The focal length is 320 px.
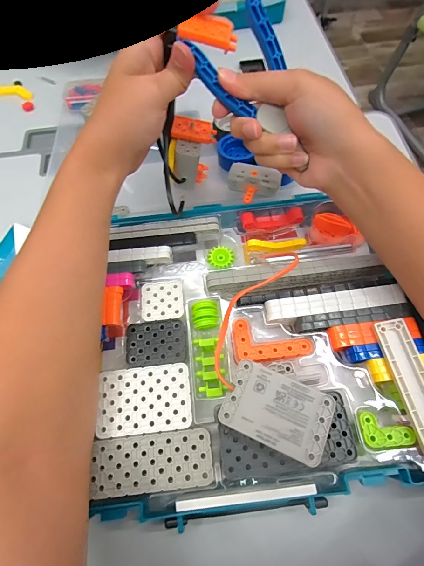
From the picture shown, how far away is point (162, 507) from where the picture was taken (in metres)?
0.228

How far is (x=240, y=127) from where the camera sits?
24.6cm

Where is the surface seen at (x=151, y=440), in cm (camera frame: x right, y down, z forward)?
(-4.7, 12.1, 24.5)

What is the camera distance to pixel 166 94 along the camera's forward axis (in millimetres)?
228

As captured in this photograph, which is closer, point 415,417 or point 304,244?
point 415,417

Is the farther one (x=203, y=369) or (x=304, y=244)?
(x=304, y=244)

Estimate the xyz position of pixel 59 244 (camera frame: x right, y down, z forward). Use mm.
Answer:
(-104, -26, 218)

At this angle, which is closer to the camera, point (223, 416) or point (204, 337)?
point (223, 416)

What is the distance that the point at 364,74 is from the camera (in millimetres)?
1453

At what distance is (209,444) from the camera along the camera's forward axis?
242mm

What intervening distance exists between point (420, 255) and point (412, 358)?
83mm

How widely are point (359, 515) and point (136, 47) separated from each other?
15.26 inches

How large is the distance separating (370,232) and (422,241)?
0.037m

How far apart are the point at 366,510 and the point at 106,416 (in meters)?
0.221

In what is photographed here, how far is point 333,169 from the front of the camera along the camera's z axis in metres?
0.240

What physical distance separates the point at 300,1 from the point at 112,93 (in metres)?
0.516

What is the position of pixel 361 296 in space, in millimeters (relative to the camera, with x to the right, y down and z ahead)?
(133, 12, 283)

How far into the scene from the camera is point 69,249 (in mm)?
221

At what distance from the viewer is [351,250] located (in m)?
0.308

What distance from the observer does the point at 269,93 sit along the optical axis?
0.753ft

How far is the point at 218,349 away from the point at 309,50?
51.5 cm
